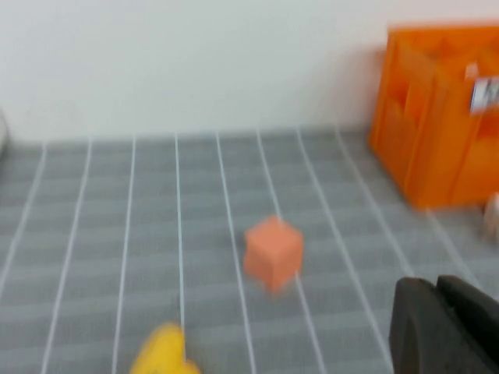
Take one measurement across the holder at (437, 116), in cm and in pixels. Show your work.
Actual span ≈ 19.5 cm
Opposite edges: (433, 26), (433, 208)
Span in pixels = 208 - 26 = 182 px
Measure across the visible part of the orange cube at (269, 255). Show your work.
Actual span ≈ 5.6 cm
Opposite edges: (252, 277), (292, 227)
Span in pixels = √((292 - 252)² + (277 - 227)²) = 64 px
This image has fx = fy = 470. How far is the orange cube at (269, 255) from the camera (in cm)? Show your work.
Depth = focal length × actual span / span in pixels = 470 × 5.6 / 64 = 41.1 cm
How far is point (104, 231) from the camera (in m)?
0.454
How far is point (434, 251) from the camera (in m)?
0.434
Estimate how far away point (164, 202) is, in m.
0.488
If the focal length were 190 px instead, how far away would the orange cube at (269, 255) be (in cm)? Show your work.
Depth = focal length × actual span / span in pixels = 190 × 5.6 / 64 = 16.6 cm
